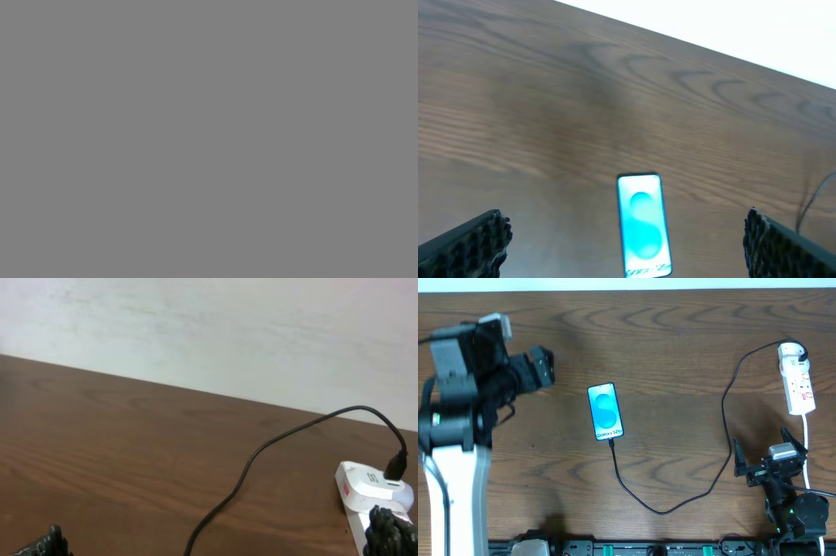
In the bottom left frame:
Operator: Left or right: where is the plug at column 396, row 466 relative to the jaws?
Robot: right
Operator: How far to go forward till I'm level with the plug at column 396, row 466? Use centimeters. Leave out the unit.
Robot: 21.5
